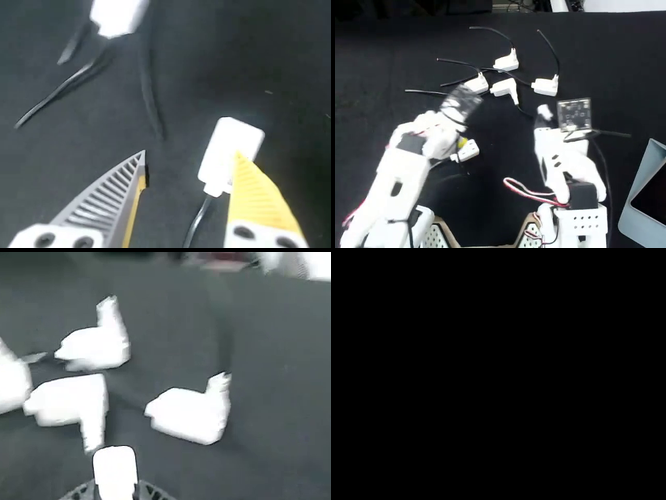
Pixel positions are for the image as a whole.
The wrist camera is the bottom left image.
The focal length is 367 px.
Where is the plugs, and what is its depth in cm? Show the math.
Pixel: (71, 400)
Endpoints: (36, 421), (106, 412)
Apparent span = sqrt((106 - 36)^2 + (421 - 412)^2) = 71 px
Physical span: about 5.3 cm
Depth = focal length * physical span / apparent span = 367 * 5.3 / 71 = 27.4 cm
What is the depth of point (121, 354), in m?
0.309
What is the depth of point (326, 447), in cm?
27.5
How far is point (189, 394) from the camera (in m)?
0.275
